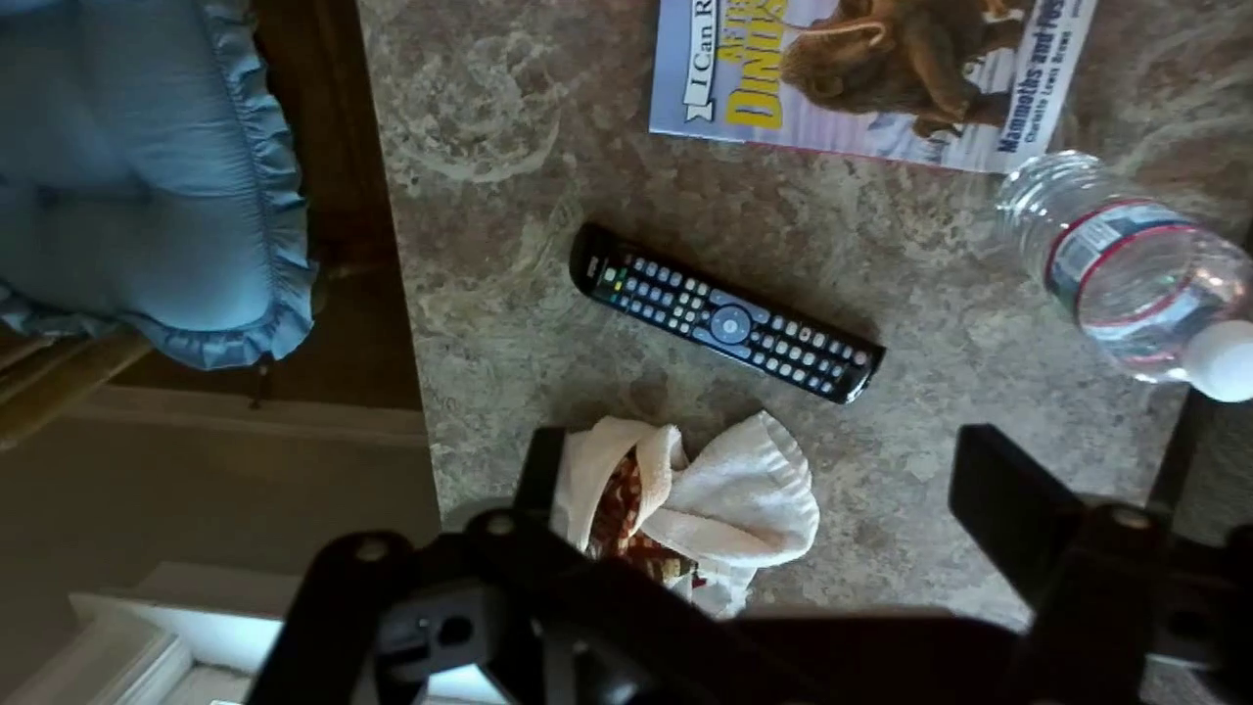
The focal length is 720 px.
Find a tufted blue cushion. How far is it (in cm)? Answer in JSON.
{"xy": [154, 204], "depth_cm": 63.0}
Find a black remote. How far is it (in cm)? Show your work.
Position in the image: (807, 353)
Opposite edges: (572, 253), (869, 379)
Size in pixels = √((869 - 572)² + (379 - 253)²) = 323 px
Physical size ≈ 20.5 cm
Distance = focal length × physical size / size in pixels = 720 × 20.5 / 323 = 45.7 cm
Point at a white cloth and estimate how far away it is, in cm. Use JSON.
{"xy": [728, 512], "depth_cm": 52.7}
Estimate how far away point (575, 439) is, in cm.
51.6
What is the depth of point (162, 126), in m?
0.585
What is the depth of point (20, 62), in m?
0.609
